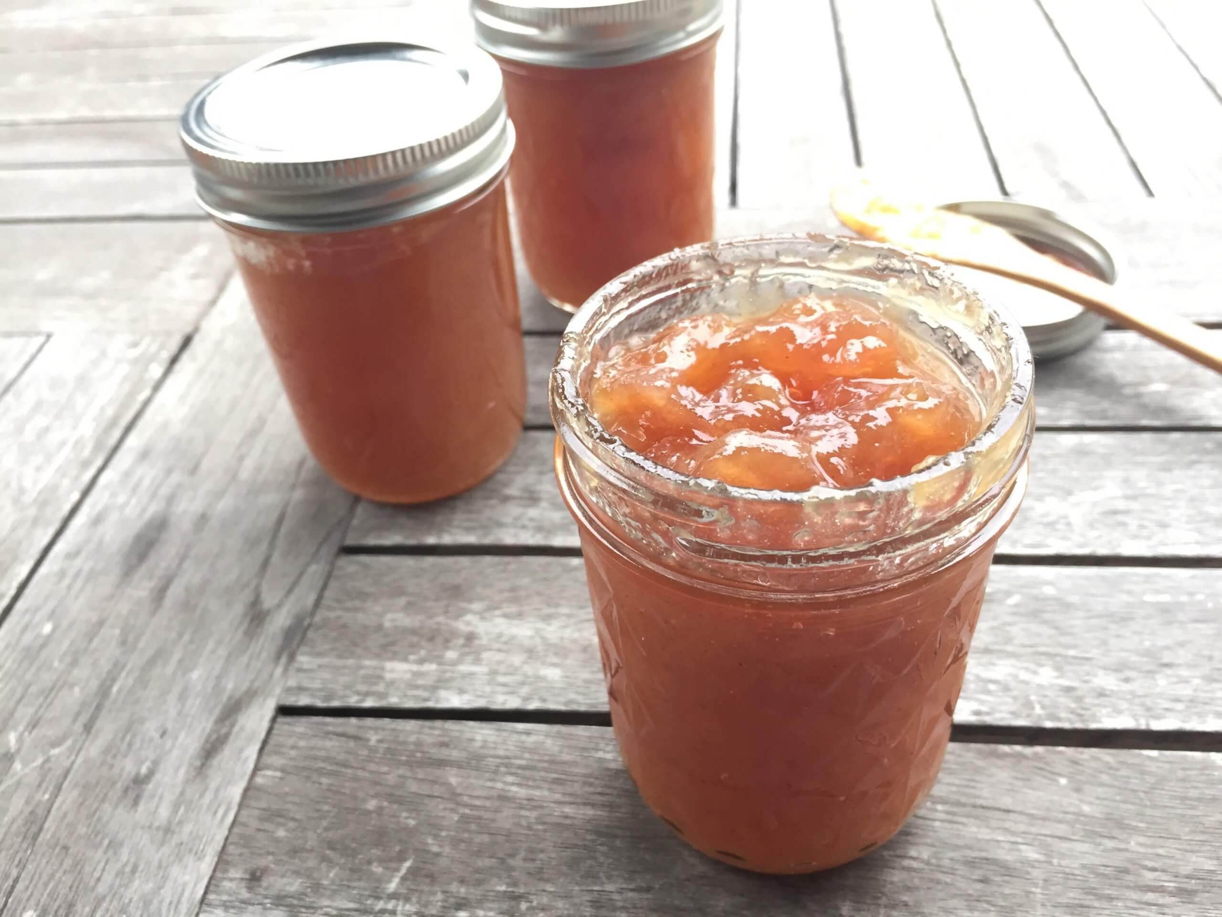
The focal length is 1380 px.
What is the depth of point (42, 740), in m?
0.26
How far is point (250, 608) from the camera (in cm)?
28.5
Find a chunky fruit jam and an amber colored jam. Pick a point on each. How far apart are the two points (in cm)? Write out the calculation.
Chunky fruit jam: at (784, 396), depth ≈ 21.3 cm
Amber colored jam: at (782, 659), depth ≈ 19.7 cm
Difference across the image ≈ 3.8 cm
Depth difference = 21.3 − 19.7 = 1.6 cm
Straight-line distance = √(difference across the image² + depth difference²) = √(3.8² + 1.6²) = 4.1 cm
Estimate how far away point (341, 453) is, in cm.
30.1
